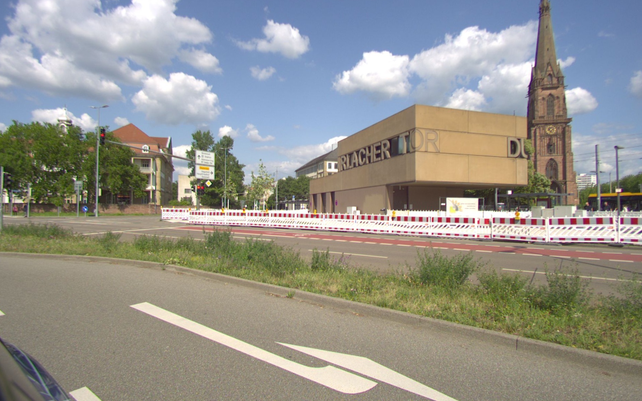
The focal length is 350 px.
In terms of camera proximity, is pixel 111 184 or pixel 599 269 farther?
pixel 111 184

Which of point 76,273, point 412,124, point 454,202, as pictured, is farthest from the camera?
point 454,202

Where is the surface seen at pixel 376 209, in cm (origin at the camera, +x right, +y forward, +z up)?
(415, 2633, -63)

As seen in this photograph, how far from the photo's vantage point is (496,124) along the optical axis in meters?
23.7

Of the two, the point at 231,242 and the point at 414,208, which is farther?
the point at 414,208

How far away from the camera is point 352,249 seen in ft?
40.1

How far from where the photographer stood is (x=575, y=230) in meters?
20.9

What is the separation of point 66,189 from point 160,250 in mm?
77320

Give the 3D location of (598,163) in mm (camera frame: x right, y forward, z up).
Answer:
(25050, 32083, 3245)

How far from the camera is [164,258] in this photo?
8.09m

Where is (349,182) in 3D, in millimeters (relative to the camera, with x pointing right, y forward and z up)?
(2537, 30956, 1560)

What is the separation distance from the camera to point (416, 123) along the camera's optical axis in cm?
2171

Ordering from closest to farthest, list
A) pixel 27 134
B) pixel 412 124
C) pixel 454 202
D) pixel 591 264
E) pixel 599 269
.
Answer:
pixel 599 269 < pixel 591 264 < pixel 412 124 < pixel 454 202 < pixel 27 134

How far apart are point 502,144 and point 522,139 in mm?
1847

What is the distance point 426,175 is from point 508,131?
727cm

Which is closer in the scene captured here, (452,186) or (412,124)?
(412,124)

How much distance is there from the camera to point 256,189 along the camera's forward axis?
109ft

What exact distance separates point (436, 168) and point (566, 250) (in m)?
10.9

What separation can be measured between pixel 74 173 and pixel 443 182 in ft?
256

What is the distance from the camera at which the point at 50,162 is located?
69512 mm

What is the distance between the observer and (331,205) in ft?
117

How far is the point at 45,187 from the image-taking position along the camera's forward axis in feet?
235

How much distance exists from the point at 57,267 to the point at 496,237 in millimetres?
17856
